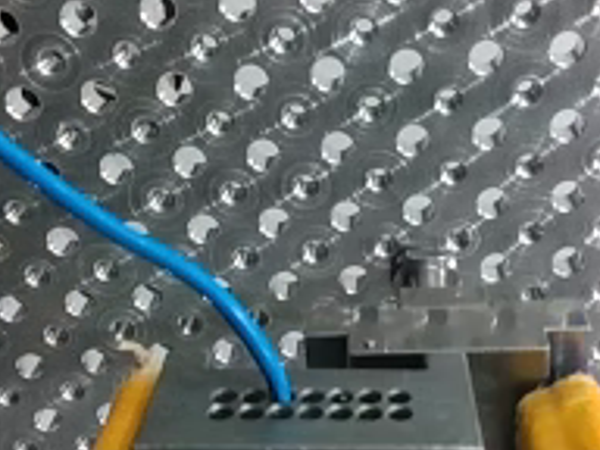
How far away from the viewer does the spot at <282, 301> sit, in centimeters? The spot at <282, 301> is at a depth of 27.3 centimeters.
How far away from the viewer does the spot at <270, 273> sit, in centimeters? The spot at <270, 273> is at a depth of 26.7 centimeters.
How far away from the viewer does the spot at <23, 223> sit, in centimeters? The spot at <23, 223> is at a depth of 26.3 centimeters.
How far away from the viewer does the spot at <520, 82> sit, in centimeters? The spot at <520, 82> is at a depth of 24.1 centimeters.
